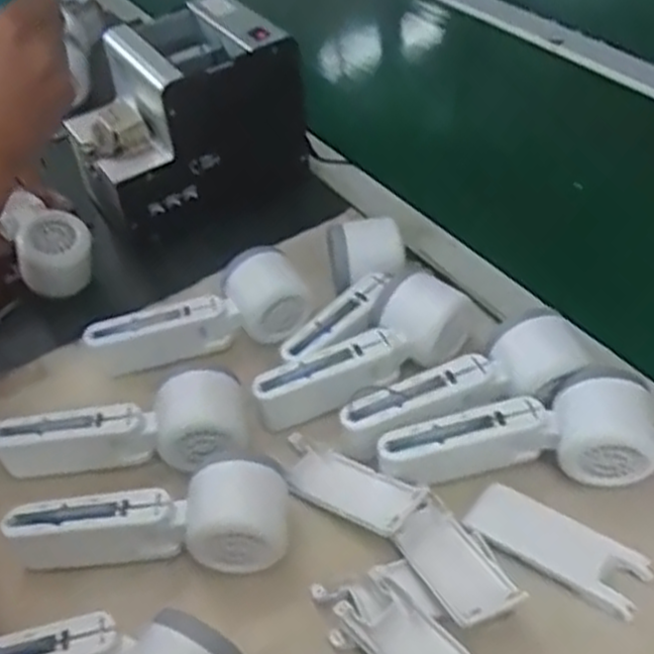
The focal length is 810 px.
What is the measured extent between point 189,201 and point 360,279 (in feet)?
0.63

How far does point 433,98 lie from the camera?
1493 mm

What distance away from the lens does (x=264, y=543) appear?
0.46 m

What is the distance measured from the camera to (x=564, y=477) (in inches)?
20.60

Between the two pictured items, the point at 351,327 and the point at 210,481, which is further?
the point at 351,327

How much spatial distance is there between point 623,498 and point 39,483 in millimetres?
376

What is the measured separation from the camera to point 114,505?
467mm

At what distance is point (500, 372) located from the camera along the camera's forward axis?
1.757ft

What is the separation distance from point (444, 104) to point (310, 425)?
1.02 meters

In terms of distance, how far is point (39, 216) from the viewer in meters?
0.65

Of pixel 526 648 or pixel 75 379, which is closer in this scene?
pixel 526 648

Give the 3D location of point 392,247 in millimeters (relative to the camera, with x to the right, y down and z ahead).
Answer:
(50, -61, 630)

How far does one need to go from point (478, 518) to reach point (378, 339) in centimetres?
13.8

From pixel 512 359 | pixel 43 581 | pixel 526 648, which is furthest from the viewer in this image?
pixel 512 359

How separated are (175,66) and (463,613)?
488 millimetres

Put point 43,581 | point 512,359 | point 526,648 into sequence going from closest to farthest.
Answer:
point 526,648
point 43,581
point 512,359

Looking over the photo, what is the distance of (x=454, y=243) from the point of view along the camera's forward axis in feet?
2.35

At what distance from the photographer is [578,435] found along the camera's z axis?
1.608 ft

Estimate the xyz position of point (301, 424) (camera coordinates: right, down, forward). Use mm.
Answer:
(-18, 67, 554)

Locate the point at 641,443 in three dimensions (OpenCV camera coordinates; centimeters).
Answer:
(18.5, 6.9, 49.0)

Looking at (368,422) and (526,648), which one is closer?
(526,648)

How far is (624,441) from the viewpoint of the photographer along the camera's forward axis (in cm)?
48.3

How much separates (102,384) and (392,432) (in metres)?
0.22
